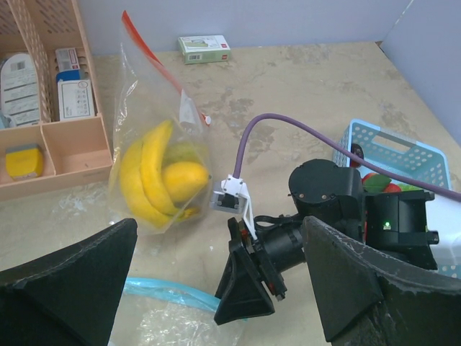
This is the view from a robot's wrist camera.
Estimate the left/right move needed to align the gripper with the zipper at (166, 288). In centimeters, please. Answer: 9.2 left
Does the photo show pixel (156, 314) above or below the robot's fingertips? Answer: below
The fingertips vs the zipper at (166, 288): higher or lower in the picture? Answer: higher
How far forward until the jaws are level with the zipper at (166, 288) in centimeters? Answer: 7.3
